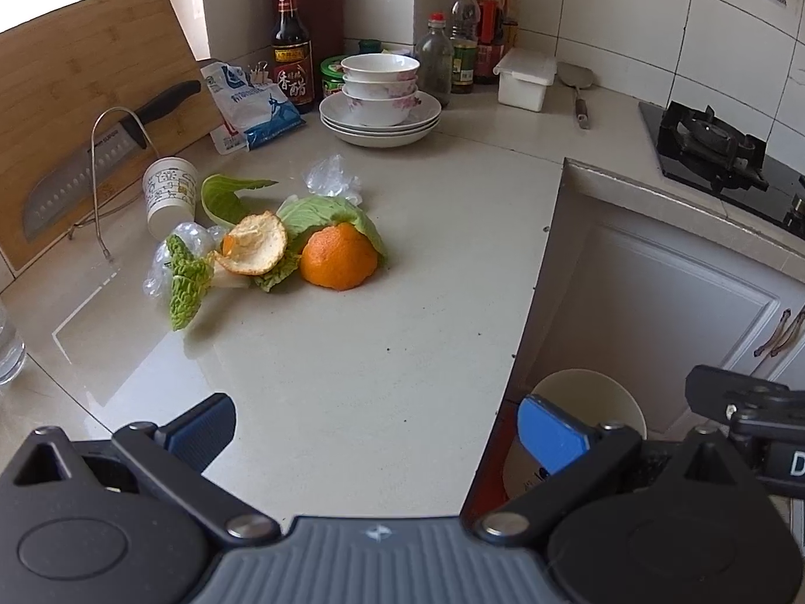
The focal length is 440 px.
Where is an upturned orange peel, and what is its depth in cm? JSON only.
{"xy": [255, 247], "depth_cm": 39.3}
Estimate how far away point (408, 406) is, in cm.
31.3
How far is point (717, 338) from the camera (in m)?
0.710
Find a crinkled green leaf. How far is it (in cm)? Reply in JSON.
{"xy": [186, 282], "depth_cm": 34.8}
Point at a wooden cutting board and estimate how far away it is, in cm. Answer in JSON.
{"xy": [44, 76], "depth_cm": 33.1}
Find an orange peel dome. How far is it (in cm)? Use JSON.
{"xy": [339, 256], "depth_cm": 38.6}
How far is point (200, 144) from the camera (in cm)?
63.4
